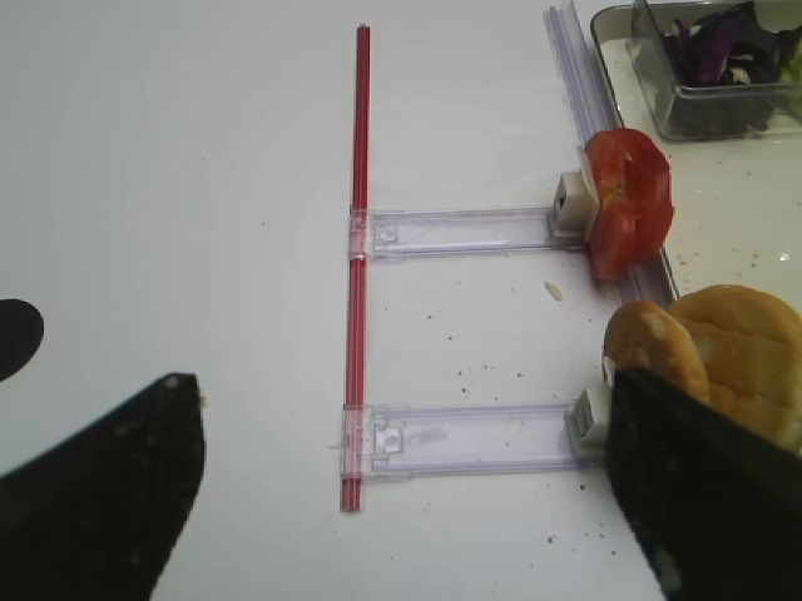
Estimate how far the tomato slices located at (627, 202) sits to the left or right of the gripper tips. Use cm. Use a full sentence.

Relative to the jaws, the side-to-side position of the tomato slices located at (627, 202) is 12.8 cm right.

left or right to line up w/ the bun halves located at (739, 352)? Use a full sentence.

To bring the tool in line with the bun halves located at (739, 352), nudge it right.

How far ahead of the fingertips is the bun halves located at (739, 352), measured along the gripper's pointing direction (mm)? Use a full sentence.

Depth-wise, along the approach, the bun halves located at (739, 352) lies in front of the fingers by 131 mm.

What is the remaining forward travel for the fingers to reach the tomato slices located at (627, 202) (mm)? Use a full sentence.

In the gripper's forward direction, the gap from the tips to the tomato slices located at (627, 202) measures 234 mm.

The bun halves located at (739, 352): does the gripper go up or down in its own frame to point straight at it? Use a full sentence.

In gripper coordinates, pointing straight at the bun halves located at (739, 352) requires the gripper to move down.

